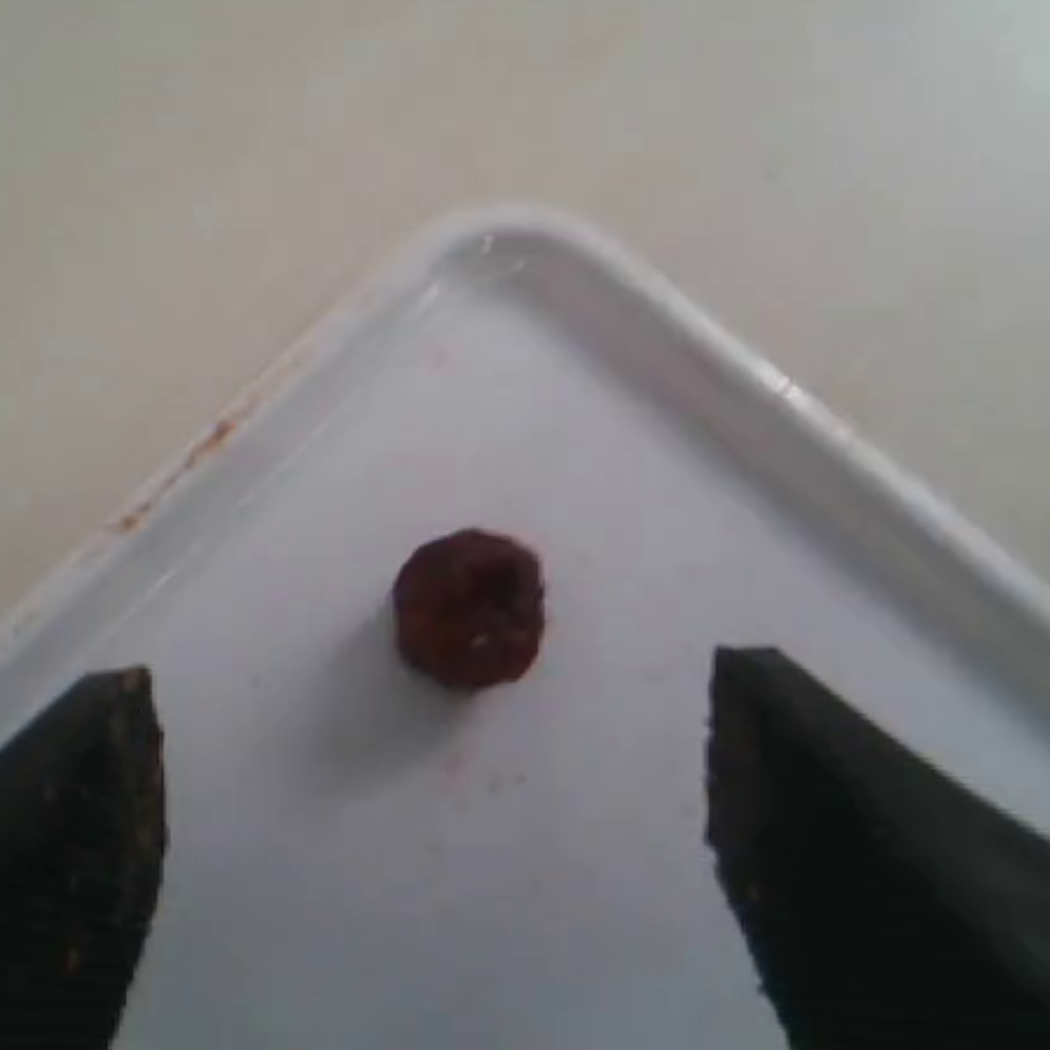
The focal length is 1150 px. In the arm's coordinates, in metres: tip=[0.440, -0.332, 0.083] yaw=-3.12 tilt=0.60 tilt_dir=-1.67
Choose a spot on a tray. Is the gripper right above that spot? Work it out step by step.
Tray: at (410, 864)
Where the gripper would land: (380, 732)
Offset right in the picture ~ 0.006 m
Offset up in the picture ~ -0.023 m
Picture right, in the arm's axes = (cos(yaw), sin(yaw)) = (cos(-3.12), sin(-3.12)) = (-1.000, -0.022)
Picture up, in the arm's axes = (-sin(yaw), cos(yaw)) = (0.022, -1.000)
Move = offset right * picture right + offset up * picture up = 0.006 * (-1.000, -0.022) + (-0.023) * (0.022, -1.000) = (-0.007, 0.023) m
New position = tip + move = (0.440, -0.332) + (-0.007, 0.023) = (0.433, -0.309) m
Distance to move = sqrt((-0.007)**2 + 0.023**2) = 0.024 m
Lined up (within 0.02 m)? 0.024 >= 0.02, so no
